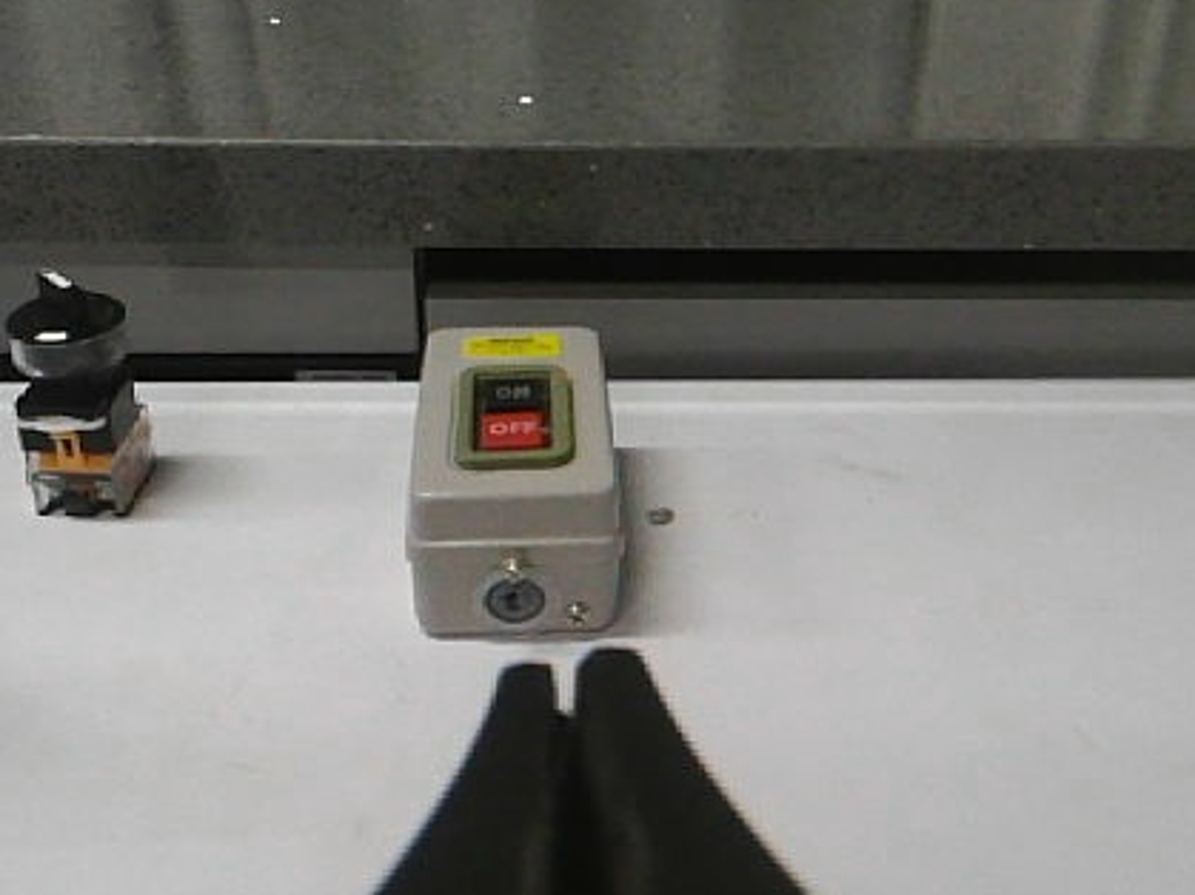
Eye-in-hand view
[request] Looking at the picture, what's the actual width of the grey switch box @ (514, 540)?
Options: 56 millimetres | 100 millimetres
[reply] 56 millimetres
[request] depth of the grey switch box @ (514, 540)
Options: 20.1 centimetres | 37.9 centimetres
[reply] 37.9 centimetres
